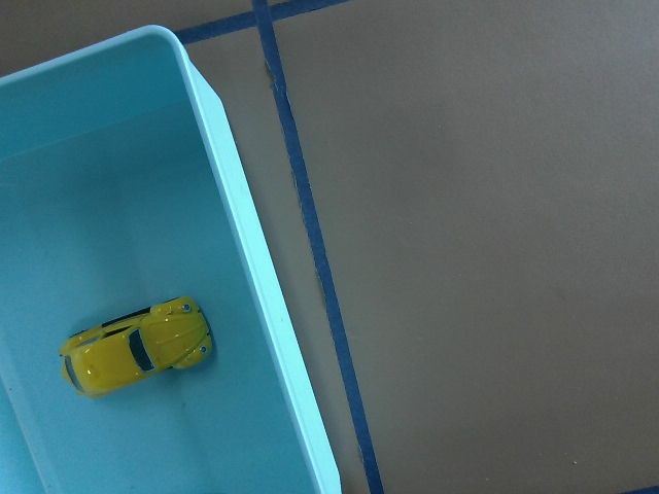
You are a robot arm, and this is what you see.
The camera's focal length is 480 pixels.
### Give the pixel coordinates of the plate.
Not in frame

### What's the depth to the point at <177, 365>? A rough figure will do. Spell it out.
Thirty-three centimetres

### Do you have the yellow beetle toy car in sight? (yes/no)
Yes

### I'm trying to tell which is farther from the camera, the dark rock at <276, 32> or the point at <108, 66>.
Not found

